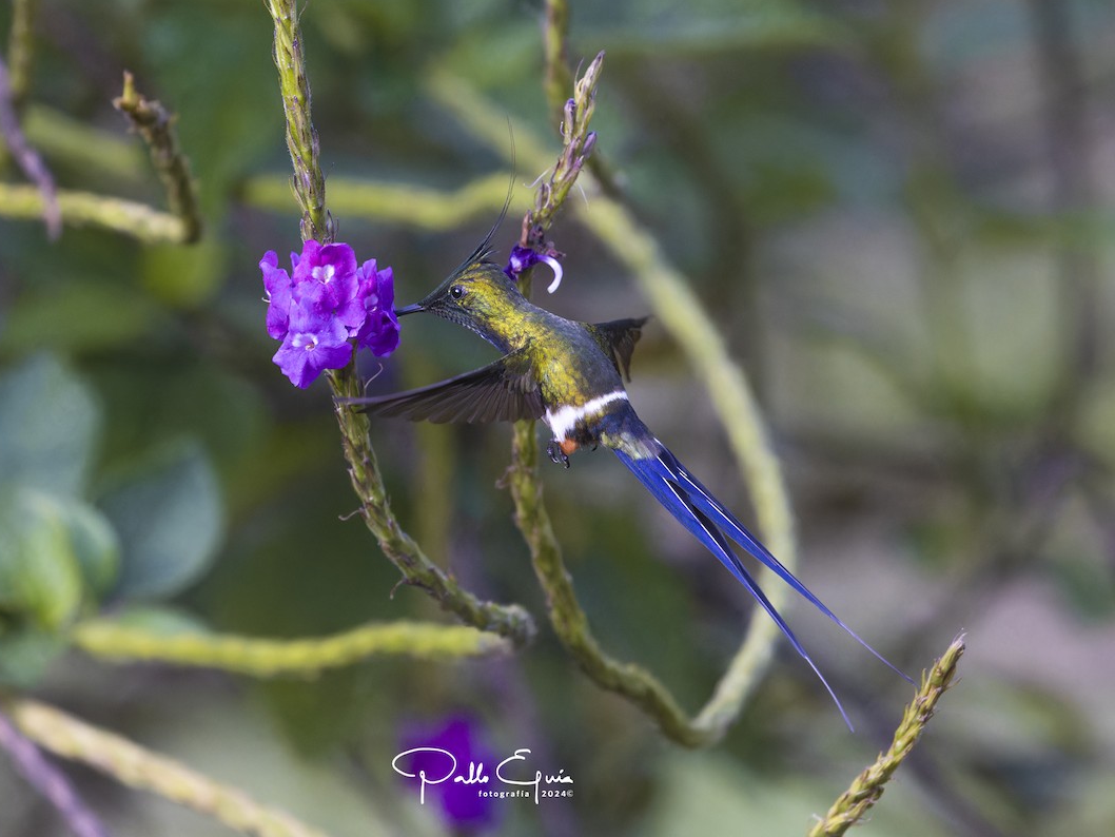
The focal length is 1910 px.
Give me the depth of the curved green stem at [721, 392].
389 millimeters
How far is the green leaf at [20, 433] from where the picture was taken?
445 millimeters
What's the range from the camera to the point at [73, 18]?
525 millimeters
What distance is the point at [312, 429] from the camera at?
563 millimeters
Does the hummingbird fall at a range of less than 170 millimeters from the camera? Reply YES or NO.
NO
